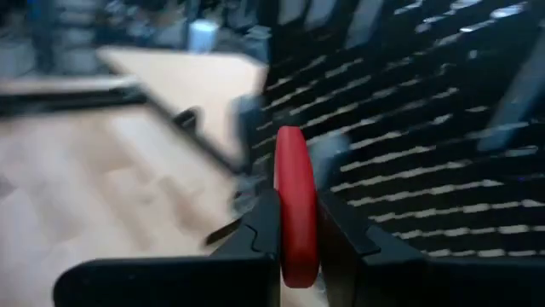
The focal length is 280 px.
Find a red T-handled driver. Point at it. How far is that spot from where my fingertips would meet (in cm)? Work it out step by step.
Where the fingertips would meet: pixel (303, 202), depth ≈ 10.9 cm
Red T-handled driver: pixel (294, 177), depth ≈ 10.2 cm
Ahead = object depth - fingertip depth = 10.2 - 10.9 = -0.7 cm
Right of the fingertips ≈ -0.4 cm
Down from the fingertips ≈ -1.0 cm
Distance = sqrt(ahead^2 + right^2 + down^2) = sqrt((-0.7)^2 + (-0.4)^2 + (-1.0)^2) = 1.3 cm
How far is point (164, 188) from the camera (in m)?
0.447
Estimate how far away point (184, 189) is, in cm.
45.7
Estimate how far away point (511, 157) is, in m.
0.189
